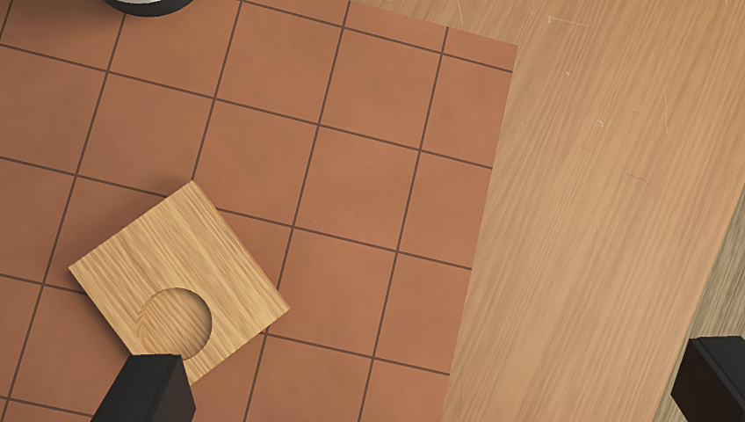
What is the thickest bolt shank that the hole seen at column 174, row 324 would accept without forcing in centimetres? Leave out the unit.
3.5
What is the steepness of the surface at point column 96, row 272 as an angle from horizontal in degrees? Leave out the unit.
0
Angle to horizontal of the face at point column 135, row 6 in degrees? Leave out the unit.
90
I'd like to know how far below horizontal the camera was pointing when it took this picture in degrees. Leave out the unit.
82
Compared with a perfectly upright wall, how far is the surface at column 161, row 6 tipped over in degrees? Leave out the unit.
0
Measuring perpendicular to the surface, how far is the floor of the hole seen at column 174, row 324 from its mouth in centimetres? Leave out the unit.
0.8
